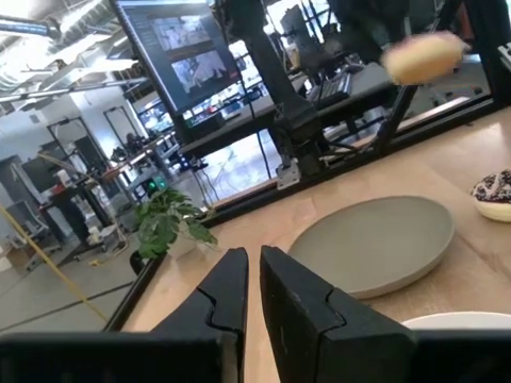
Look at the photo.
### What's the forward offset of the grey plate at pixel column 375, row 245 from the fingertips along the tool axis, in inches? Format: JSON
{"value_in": 11.1}

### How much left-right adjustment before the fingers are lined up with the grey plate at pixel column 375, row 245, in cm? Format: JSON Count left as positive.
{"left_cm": -18.3}

